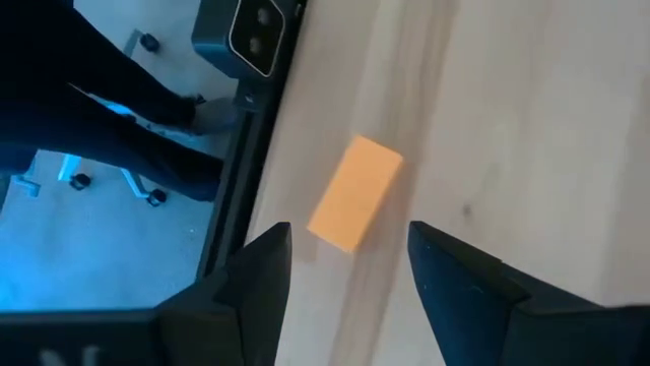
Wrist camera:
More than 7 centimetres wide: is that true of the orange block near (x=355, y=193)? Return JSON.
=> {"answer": false}
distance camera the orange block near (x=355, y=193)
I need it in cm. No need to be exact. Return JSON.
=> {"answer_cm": 19}
